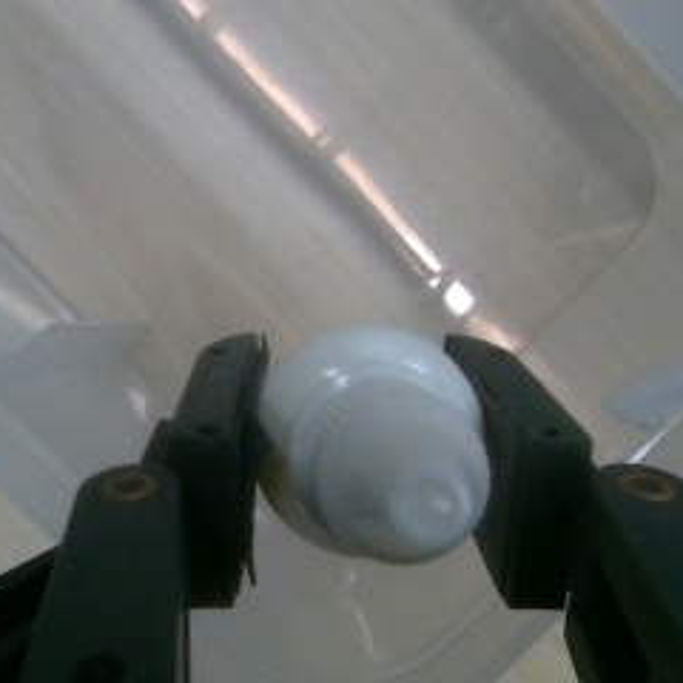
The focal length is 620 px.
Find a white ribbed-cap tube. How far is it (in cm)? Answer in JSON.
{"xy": [382, 462], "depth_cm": 7.1}
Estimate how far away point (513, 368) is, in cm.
9.5
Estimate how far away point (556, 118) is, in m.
0.21
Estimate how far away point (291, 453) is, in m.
0.08
